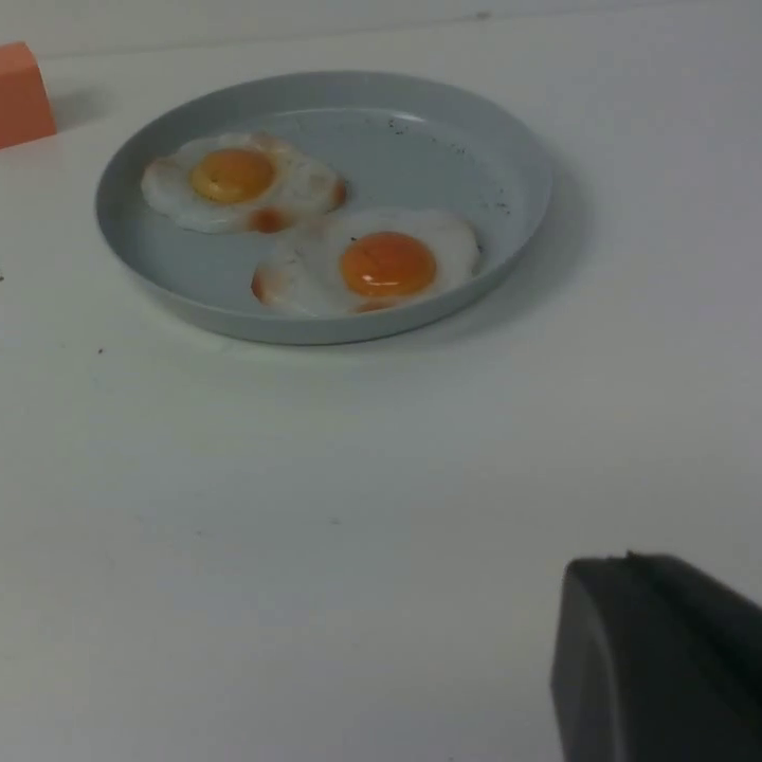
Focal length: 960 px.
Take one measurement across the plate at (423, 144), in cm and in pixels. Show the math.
True span ~ 18.4 cm
Edge pixels: (95, 207), (545, 207)
Span in pixels = 545 - 95 = 450 px
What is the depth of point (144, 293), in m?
0.386
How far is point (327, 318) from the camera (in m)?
0.338
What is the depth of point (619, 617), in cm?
9.5
